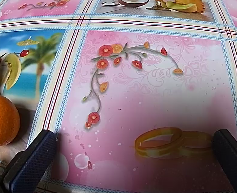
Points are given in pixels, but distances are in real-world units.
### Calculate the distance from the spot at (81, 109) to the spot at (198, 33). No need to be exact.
12 cm

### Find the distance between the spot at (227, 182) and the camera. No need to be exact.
10 cm

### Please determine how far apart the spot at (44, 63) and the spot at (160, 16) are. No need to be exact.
12 cm

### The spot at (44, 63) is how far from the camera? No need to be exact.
15 cm

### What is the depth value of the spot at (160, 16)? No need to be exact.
17 cm

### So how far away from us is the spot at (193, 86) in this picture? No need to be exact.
13 cm

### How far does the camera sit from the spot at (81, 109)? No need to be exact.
13 cm

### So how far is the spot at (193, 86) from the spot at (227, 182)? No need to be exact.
7 cm

